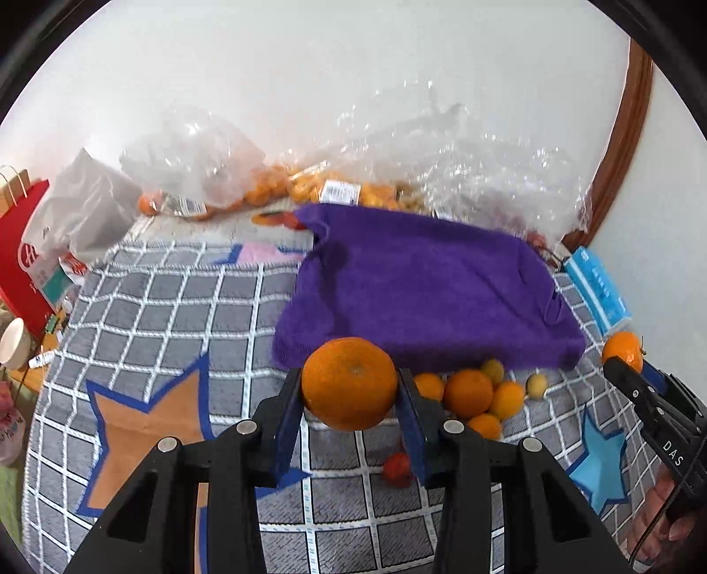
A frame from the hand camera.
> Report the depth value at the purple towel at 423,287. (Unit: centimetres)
about 29.7cm
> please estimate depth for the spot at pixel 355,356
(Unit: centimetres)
about 10.5cm
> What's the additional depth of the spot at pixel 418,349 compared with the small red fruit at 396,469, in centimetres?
about 4.8cm
